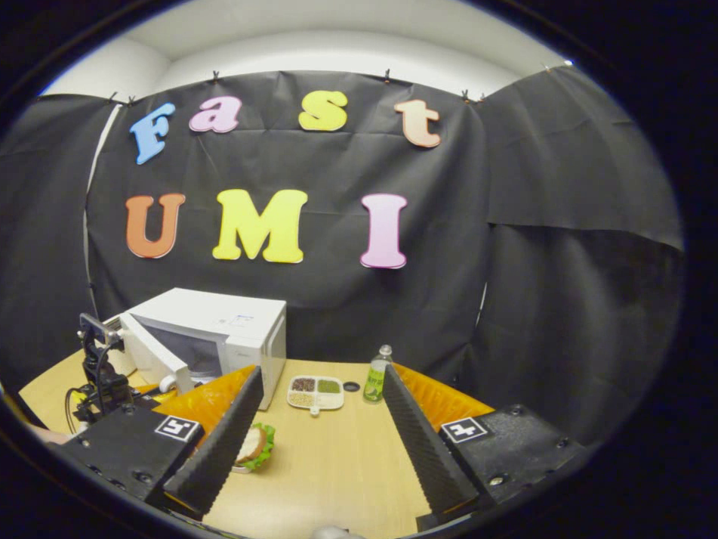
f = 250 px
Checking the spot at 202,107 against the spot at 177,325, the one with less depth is the spot at 177,325.
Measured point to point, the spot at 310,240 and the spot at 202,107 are 88.0 cm apart.
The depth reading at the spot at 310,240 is 87.9 cm.
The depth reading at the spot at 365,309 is 91.7 cm.
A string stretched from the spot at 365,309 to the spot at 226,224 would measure 65.7 cm.
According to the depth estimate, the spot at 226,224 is 81.1 cm from the camera.
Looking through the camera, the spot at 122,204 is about 68.3 cm away.
